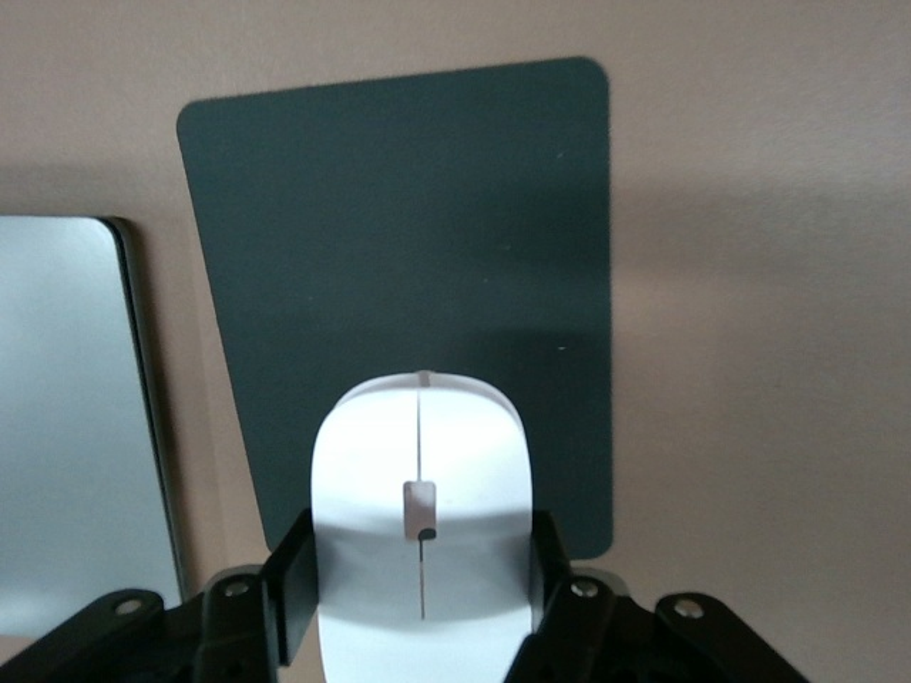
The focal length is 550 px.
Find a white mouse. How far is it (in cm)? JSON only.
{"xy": [422, 475], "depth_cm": 13.3}
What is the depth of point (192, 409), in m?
0.25
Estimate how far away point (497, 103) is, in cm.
20.0
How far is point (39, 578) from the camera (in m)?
0.27
